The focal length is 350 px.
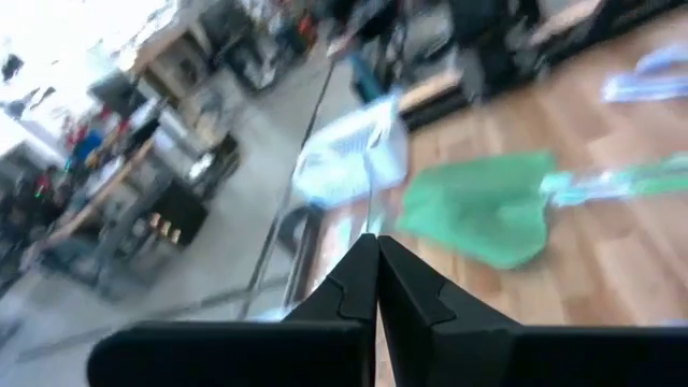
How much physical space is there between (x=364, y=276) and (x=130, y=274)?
356.6cm

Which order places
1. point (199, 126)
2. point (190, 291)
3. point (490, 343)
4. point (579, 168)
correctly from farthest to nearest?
point (199, 126) → point (190, 291) → point (579, 168) → point (490, 343)

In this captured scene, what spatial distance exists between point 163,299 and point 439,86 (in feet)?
9.233

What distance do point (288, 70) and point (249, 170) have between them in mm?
2696

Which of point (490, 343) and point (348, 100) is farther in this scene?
point (348, 100)

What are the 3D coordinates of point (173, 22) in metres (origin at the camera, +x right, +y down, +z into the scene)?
(-2.380, -2.407, 4.762)

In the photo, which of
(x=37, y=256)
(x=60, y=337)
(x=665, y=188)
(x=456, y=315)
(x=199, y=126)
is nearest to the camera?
(x=456, y=315)

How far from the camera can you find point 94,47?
14.141 feet

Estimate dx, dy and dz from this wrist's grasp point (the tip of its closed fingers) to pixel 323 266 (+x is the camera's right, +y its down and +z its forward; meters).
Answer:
(-0.045, 0.088, 0.424)

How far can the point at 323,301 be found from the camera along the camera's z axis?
6.6 cm

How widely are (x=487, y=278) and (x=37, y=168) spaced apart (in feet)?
15.664

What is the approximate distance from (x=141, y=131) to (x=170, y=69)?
5.710ft

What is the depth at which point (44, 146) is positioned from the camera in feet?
12.679

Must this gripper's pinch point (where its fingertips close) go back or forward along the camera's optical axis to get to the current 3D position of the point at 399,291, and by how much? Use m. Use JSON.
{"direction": "back", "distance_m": 0.033}

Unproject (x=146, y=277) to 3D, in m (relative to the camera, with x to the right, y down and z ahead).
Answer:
(-1.825, 0.748, 3.165)

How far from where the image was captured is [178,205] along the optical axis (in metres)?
3.233

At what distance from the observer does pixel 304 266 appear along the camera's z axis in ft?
1.804

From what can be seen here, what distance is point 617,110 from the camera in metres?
0.420

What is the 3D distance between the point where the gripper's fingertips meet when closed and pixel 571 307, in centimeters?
27.9

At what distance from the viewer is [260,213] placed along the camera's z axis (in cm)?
286.8

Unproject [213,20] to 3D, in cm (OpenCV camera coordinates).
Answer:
(-194.8, -257.7, 507.7)

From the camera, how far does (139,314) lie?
2.815 metres

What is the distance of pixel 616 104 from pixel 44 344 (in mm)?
4740

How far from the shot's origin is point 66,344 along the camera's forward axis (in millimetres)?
3100

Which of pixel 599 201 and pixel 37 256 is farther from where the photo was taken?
pixel 37 256

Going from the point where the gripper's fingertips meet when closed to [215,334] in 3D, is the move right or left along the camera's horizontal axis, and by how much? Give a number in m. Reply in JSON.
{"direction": "left", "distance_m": 0.023}

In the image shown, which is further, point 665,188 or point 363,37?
point 665,188
